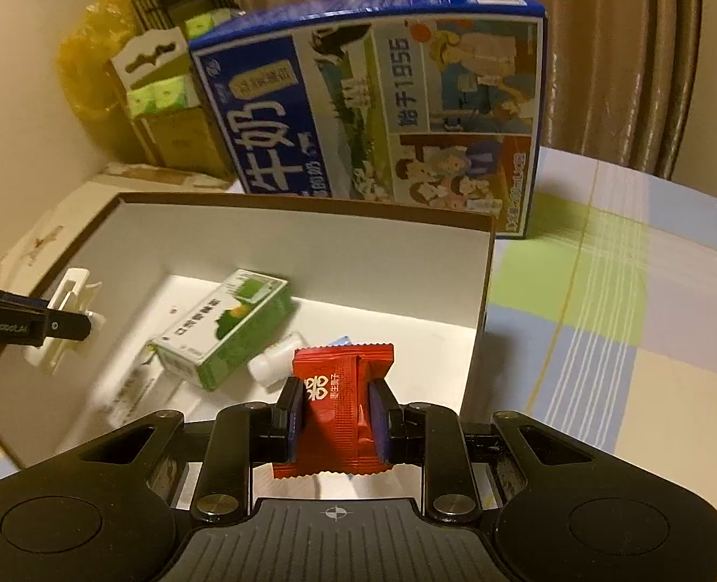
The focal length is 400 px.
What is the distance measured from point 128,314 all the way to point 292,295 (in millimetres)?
181

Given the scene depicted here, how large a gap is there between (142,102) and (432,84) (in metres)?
1.04

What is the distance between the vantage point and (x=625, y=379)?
0.859 feet

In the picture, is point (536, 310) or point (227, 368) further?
point (536, 310)

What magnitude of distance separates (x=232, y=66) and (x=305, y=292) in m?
0.20

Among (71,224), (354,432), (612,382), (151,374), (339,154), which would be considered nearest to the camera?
(354,432)

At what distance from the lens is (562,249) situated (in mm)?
359

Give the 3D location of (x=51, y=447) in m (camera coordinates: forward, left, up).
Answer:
(0.275, 0.284, -0.148)

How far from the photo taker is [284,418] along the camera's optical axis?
99mm

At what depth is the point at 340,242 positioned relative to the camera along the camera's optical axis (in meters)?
0.29

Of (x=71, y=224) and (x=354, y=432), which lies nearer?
(x=354, y=432)

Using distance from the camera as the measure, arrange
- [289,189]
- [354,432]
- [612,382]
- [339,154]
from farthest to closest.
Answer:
[289,189], [339,154], [612,382], [354,432]

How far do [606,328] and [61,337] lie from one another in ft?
1.33

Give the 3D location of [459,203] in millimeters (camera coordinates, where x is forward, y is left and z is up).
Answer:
(355, -93, 79)

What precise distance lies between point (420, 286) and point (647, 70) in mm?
1198

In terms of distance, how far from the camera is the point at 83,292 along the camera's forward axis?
0.825 ft

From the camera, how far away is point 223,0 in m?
1.44

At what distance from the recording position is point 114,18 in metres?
1.00

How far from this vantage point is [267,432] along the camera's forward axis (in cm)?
9.4

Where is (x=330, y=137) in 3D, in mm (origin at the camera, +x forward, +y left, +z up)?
(322, 23, 129)

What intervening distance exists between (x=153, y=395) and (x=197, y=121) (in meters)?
0.94

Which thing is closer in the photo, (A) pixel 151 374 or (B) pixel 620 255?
(A) pixel 151 374

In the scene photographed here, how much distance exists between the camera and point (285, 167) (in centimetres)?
35.4
